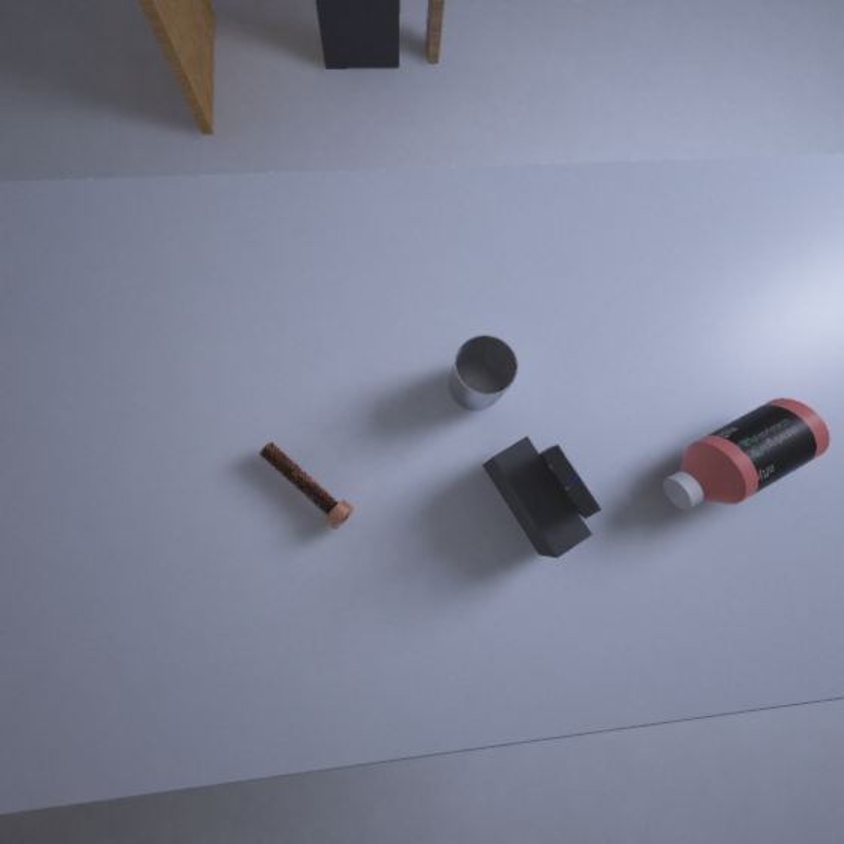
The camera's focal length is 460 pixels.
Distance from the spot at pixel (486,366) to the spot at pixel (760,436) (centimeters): 24.1 cm
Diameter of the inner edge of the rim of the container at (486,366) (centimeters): 5.2 cm
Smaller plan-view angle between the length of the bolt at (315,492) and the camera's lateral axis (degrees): 41 deg
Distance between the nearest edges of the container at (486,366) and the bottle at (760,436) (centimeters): 16.0 cm
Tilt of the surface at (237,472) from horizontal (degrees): 0 deg
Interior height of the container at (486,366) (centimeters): 5.4 cm
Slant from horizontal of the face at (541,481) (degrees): 0 deg
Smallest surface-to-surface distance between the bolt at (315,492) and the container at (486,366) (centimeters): 13.6 cm
